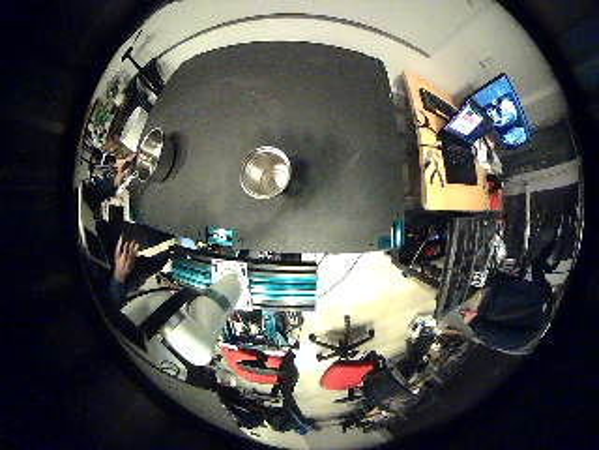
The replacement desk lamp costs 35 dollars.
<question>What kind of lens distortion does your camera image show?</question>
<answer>Round fisheye distortion with dark corners</answer>
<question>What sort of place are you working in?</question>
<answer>A cluttered lab or workshop</answer>
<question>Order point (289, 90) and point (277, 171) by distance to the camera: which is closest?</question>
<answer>point (277, 171)</answer>
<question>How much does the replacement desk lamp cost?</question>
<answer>35 dollars</answer>
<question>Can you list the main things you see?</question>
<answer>I see two shiny metal containers, a dark table, a wooden desk with a laptop and a monitor, red chairs and a person's hand.</answer>
